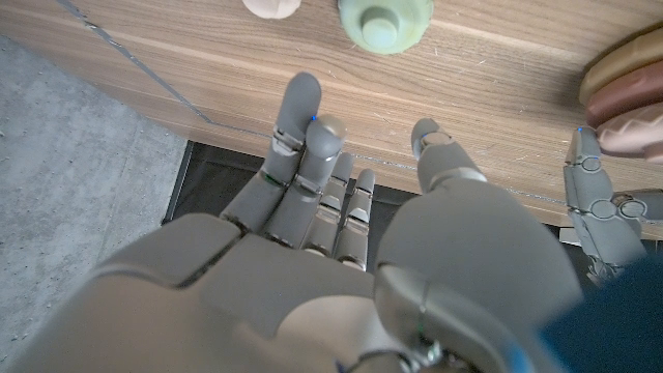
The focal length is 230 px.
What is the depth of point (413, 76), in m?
0.232
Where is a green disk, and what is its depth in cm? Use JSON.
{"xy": [385, 21], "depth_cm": 15.0}
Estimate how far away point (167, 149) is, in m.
0.731
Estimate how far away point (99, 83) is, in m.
0.455
